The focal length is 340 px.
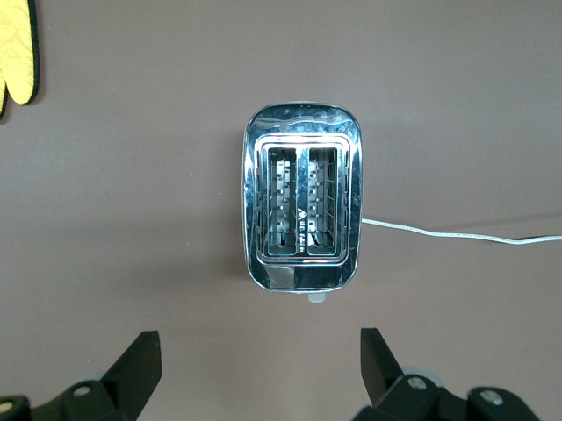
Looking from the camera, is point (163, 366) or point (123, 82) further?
point (163, 366)

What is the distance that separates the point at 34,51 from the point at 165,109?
23.2cm

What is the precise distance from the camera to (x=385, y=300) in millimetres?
641

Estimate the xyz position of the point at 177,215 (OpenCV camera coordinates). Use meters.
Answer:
(-0.192, 0.006, 0.619)

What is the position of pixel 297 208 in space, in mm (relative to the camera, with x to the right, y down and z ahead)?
(18, -5, 436)

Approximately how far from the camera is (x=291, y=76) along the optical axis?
59.0 centimetres

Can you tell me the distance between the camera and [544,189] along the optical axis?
2.022 feet

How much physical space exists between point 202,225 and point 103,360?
332 millimetres

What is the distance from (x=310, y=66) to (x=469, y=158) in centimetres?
32.9

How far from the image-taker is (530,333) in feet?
2.135

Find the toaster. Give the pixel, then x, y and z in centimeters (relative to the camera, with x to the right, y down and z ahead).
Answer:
(303, 205), at (2.6, -0.8, 43.7)

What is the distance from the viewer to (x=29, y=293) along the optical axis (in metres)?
0.634

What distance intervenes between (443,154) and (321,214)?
27.6 cm

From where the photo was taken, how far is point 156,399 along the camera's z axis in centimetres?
66.5

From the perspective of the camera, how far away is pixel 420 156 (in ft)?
1.994

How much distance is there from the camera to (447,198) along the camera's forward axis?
2.026ft
